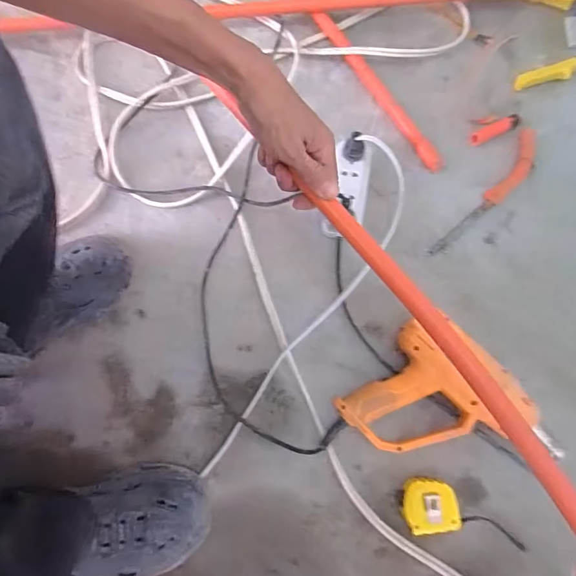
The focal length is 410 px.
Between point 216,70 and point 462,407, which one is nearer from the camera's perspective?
point 216,70

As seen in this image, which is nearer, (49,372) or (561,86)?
(49,372)

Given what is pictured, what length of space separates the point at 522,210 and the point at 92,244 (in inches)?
25.49

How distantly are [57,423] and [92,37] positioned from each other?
0.638 m

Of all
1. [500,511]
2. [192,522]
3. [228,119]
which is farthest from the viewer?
[228,119]

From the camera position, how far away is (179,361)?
0.586 m

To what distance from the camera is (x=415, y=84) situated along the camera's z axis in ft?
2.382

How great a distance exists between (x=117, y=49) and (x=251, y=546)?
79.5 cm

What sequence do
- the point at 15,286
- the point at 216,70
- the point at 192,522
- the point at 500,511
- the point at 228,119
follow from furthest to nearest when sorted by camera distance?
the point at 228,119 → the point at 500,511 → the point at 192,522 → the point at 15,286 → the point at 216,70

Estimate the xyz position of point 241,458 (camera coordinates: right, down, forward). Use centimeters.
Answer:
(-6.1, 22.6, 55.0)

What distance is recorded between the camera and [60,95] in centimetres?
70.8

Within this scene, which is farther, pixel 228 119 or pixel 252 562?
pixel 228 119

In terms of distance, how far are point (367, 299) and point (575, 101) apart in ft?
1.694

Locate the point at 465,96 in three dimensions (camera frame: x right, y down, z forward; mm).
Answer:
(301, -324, 701)

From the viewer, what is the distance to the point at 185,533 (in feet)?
1.595

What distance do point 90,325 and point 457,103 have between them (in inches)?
27.01

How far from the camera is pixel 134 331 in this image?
0.593m

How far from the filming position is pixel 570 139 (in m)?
0.692

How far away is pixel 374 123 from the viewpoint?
0.685m

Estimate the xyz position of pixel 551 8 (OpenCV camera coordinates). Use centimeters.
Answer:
(47.6, -50.4, 74.8)

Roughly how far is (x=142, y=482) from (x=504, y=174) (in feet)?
2.243

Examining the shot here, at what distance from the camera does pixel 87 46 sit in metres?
0.711

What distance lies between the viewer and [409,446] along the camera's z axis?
0.523 meters
